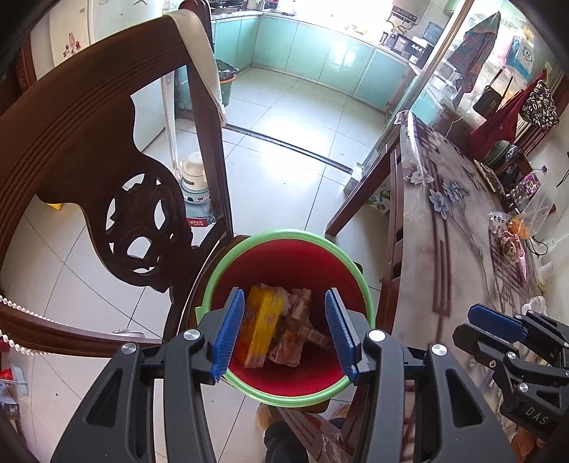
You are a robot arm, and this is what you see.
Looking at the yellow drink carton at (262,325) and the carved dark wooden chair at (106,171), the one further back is the yellow drink carton.
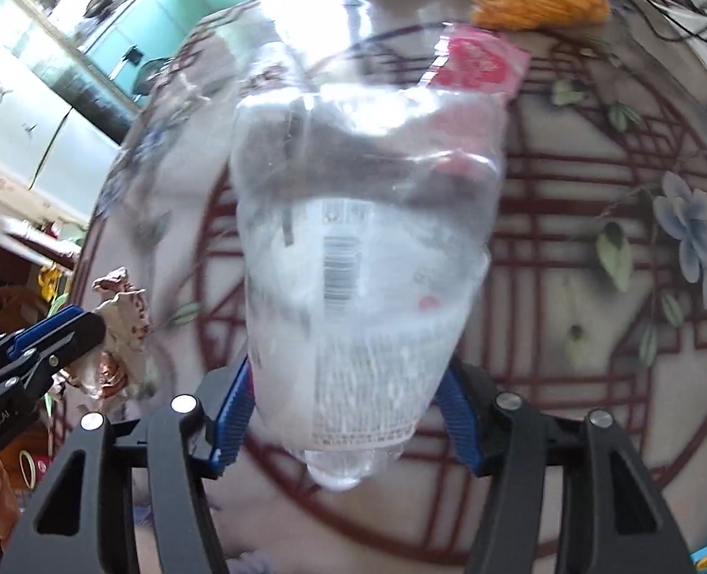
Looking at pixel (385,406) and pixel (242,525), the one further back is pixel (242,525).
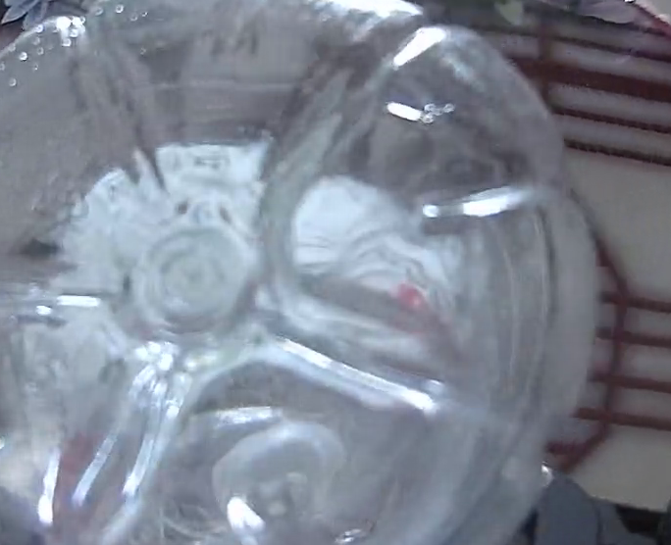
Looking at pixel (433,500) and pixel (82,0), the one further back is pixel (82,0).
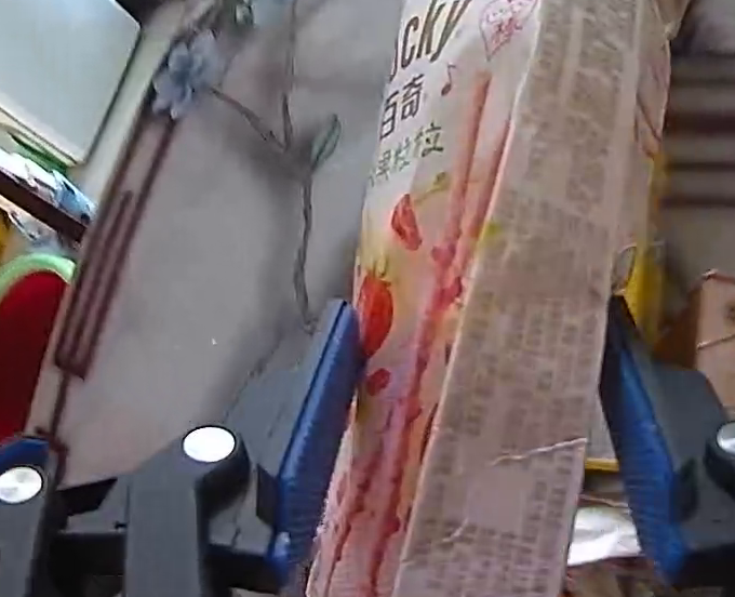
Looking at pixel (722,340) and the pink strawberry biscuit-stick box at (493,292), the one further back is pixel (722,340).
